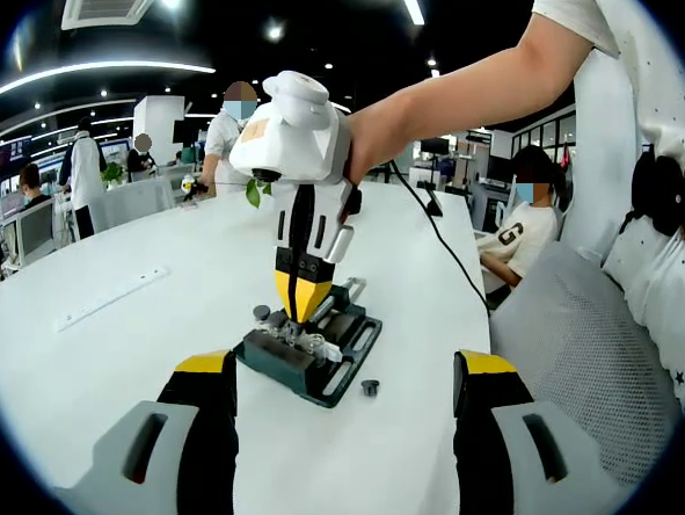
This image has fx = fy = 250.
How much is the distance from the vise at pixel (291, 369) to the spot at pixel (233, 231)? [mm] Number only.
567
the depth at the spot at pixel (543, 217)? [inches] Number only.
28.4
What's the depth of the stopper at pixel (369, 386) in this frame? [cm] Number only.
22.2
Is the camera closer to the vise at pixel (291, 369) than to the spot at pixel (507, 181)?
Yes.
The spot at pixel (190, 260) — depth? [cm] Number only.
47.8
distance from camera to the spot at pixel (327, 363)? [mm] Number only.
237
